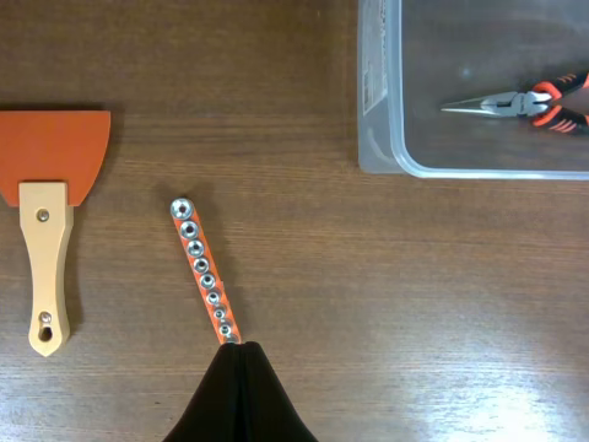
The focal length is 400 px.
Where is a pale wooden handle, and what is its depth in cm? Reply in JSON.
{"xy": [44, 209], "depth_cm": 29.2}
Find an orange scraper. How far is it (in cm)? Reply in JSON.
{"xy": [42, 145], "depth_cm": 29.3}
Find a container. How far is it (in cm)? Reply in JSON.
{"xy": [448, 50], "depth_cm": 31.5}
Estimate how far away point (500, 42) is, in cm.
31.6
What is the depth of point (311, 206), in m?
0.31
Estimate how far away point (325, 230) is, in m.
0.31
